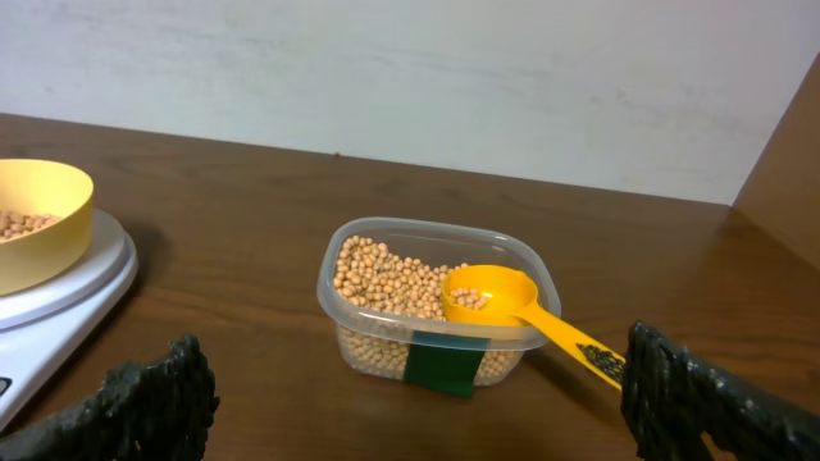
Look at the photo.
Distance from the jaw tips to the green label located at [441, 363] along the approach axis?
about 0.134 m
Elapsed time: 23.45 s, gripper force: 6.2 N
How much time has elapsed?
The elapsed time is 23.45 s.
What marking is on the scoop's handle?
A dark, speckled patch
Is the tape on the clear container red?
No, it's dark green.
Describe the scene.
A clear plastic container of small, round, beige beans or pellets sits on a dark brown wooden surface, with a yellow scoop resting in it. To the left, a yellow bowl holding more of them sits on a white device that looks like a scale. Dark gripper fingers show at the lower edges, and a pale wall is behind.
